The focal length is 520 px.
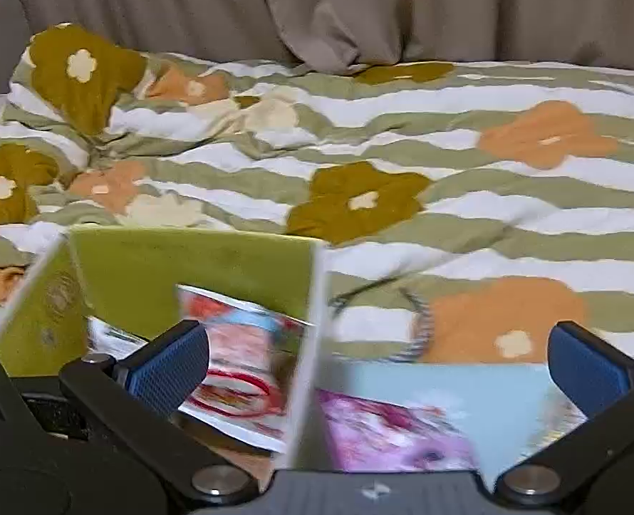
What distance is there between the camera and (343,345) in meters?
0.723

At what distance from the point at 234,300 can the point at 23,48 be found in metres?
1.454

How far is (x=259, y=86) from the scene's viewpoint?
126.2cm

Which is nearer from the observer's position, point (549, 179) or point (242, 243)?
point (242, 243)

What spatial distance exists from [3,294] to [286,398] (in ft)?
2.196

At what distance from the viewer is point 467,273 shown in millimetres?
773

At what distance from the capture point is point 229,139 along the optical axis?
110.6cm

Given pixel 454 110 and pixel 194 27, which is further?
pixel 194 27

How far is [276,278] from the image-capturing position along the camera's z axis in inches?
17.32

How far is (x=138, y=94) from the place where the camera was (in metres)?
1.178

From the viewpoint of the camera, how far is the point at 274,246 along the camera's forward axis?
0.424m

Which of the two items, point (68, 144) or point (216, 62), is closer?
point (68, 144)

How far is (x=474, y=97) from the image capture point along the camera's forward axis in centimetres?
107.7

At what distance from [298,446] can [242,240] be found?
185 mm

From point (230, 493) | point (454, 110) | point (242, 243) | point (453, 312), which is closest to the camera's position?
point (230, 493)

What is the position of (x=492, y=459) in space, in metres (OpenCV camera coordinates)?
(0.133, 0.162, 0.381)

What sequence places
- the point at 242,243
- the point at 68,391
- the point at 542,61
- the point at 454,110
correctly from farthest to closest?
1. the point at 542,61
2. the point at 454,110
3. the point at 242,243
4. the point at 68,391

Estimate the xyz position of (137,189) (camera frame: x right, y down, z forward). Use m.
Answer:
(-0.366, -0.130, 1.032)

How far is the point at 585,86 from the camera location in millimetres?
1066

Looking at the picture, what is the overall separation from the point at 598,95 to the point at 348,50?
2.087 feet

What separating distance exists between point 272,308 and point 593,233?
0.596 m

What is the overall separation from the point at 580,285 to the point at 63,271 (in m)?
0.677

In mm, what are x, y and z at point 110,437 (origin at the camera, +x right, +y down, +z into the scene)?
(-33, 28, 75)
